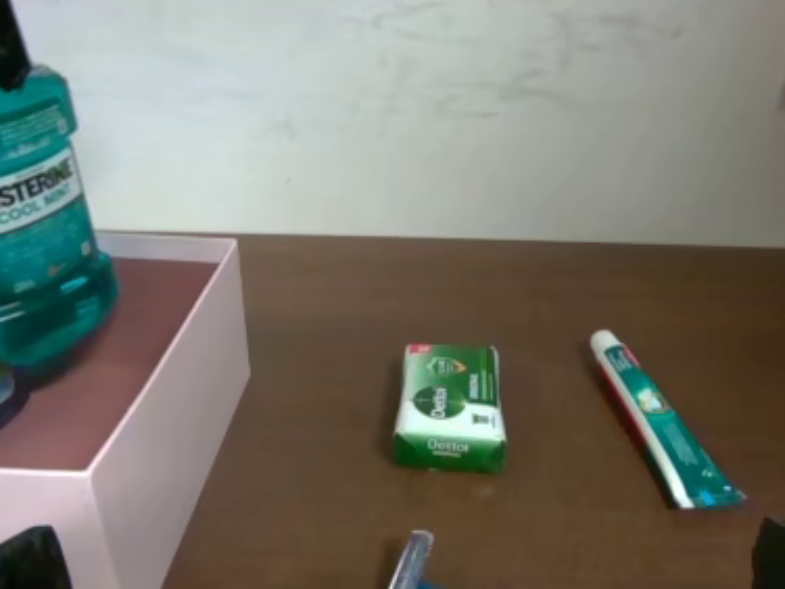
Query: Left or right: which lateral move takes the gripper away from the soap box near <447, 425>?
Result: Left
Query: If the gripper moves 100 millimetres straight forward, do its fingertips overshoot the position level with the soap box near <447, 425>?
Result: No
